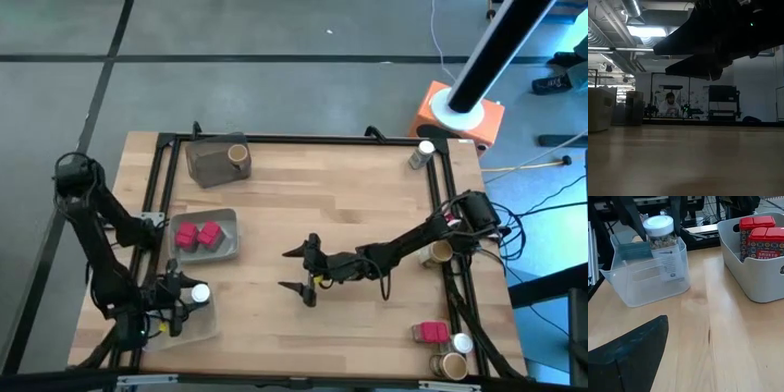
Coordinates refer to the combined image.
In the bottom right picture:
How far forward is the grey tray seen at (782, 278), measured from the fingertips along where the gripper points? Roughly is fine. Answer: 151 millimeters
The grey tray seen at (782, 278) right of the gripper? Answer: Yes
